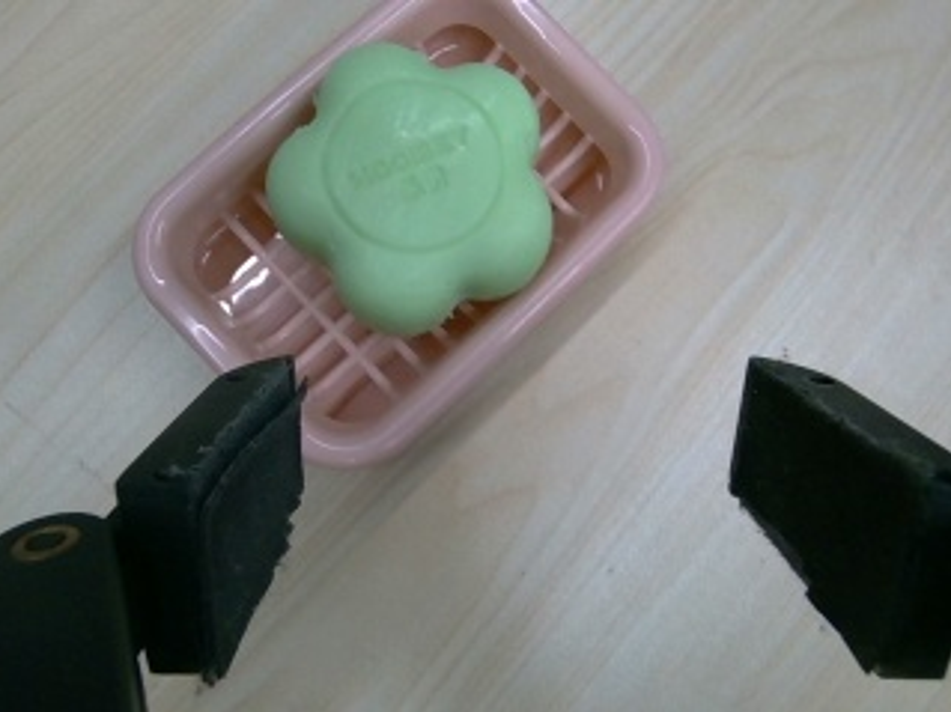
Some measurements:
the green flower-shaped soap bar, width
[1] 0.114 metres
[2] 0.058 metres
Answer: [2] 0.058 metres
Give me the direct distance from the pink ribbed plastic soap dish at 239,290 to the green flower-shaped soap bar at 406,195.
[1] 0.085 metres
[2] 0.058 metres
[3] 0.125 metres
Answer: [2] 0.058 metres
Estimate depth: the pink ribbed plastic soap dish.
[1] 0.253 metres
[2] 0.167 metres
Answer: [2] 0.167 metres
